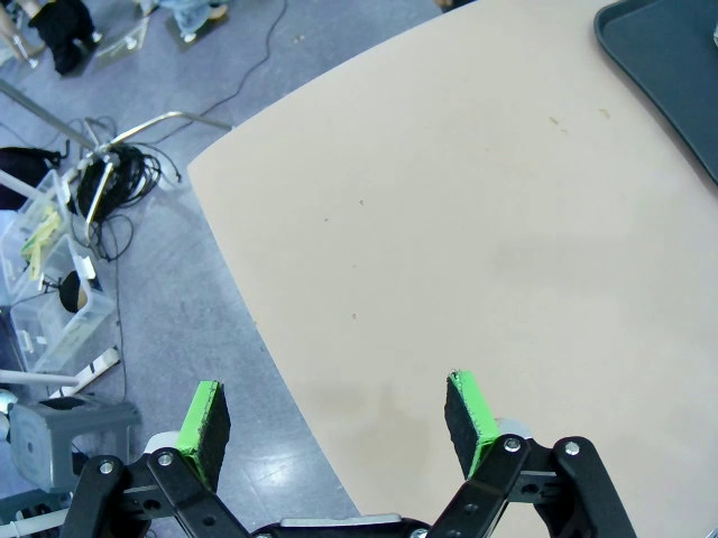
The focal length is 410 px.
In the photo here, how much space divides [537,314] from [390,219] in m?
0.14

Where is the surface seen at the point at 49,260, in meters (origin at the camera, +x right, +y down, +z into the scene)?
(-1.291, -0.074, 1.418)

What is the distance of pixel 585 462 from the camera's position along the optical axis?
0.08 m

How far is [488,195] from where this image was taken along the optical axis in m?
0.32

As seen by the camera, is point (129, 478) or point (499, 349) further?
point (499, 349)

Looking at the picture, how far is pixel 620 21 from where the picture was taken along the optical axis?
1.035ft

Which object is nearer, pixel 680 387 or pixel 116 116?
pixel 680 387

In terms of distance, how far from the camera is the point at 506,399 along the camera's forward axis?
29.0cm

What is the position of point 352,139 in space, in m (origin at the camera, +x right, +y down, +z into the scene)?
(0.002, -0.127, 0.359)

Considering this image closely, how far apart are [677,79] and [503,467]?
0.45 m

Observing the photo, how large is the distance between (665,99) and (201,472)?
469 millimetres

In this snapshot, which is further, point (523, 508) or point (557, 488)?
point (523, 508)

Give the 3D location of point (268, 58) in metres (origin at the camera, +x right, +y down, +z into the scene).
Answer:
(-0.341, -0.917, 1.515)

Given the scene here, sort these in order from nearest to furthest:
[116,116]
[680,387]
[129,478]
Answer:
1. [129,478]
2. [680,387]
3. [116,116]

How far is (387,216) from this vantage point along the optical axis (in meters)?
0.34

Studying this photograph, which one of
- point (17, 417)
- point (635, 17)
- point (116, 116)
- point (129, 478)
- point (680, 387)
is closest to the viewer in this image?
point (129, 478)

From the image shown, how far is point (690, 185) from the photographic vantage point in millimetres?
279

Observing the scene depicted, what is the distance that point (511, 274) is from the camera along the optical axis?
30.7 cm

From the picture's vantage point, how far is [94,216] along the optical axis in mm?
1523

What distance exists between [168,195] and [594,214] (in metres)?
1.56

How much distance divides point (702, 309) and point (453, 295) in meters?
0.23

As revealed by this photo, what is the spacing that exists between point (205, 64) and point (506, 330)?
5.966 feet

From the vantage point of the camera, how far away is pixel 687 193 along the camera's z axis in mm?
279
